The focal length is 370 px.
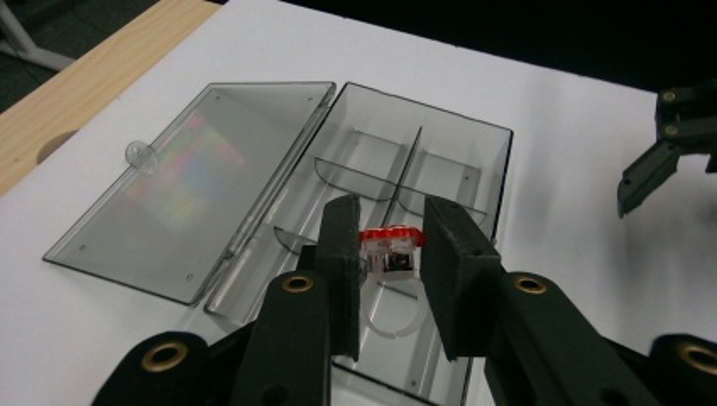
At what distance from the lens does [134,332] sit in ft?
0.663

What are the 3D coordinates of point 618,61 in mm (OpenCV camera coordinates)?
(282, -154, 396)

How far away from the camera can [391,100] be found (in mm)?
264

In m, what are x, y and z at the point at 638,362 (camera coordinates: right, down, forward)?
(0.048, 0.027, 0.062)

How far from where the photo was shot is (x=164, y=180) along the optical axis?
25.4cm

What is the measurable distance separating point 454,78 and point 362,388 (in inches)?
10.87

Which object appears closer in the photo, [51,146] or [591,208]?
[591,208]

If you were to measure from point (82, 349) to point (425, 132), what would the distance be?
9.88 inches

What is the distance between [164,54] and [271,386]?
0.414 metres

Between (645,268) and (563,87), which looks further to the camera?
(563,87)

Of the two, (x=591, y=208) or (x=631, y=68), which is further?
(x=631, y=68)

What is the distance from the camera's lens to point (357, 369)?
0.201 m

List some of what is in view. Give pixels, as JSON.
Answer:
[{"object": "clear divided box", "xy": [472, 153]}]

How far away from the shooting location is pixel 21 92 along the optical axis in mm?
1292

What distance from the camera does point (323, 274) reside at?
77mm

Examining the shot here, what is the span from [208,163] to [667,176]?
28.0 cm

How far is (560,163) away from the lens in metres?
0.292

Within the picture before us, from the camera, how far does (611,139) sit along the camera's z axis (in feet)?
1.017
